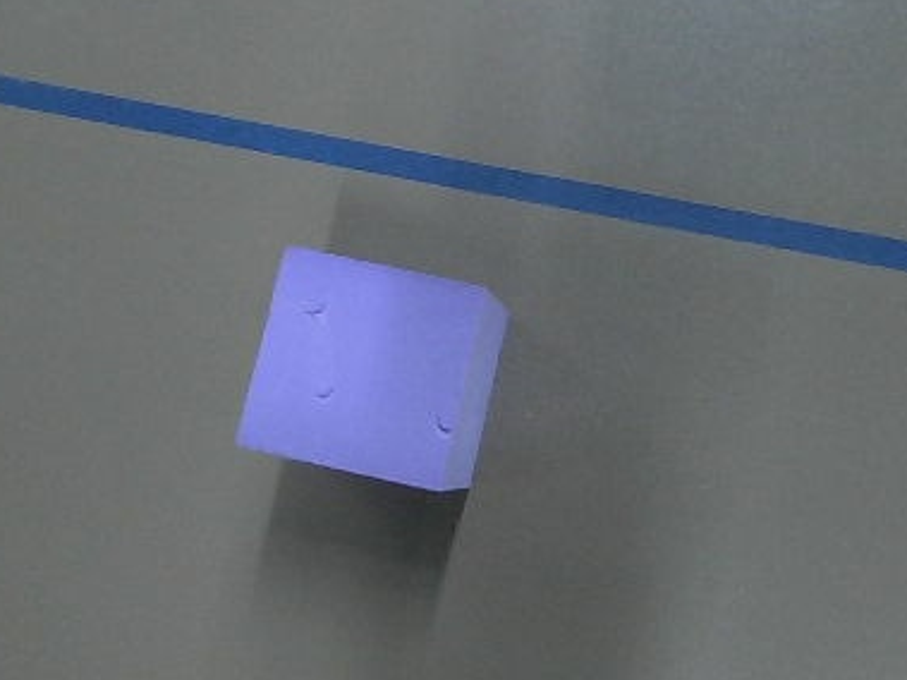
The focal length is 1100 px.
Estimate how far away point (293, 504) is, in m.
0.375
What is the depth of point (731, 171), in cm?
37.4
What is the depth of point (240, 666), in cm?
37.1
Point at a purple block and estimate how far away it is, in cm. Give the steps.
Position in the image: (379, 355)
Opposite edges: (351, 470), (396, 269)
Apparent size = sqrt((396 - 351)**2 + (470 - 269)**2) = 206 px
True size ~ 5.9 cm
Depth = focal length * true size / apparent size = 1100 * 5.9 / 206 = 31.5 cm
